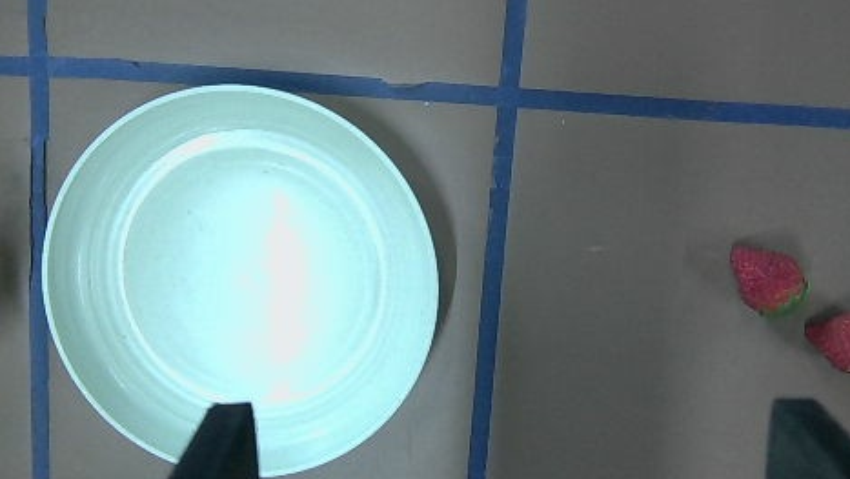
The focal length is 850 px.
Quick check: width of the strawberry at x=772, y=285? 3.1 cm
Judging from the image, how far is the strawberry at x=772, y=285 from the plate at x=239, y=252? 26.2 cm
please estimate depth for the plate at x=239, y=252 43.4 cm
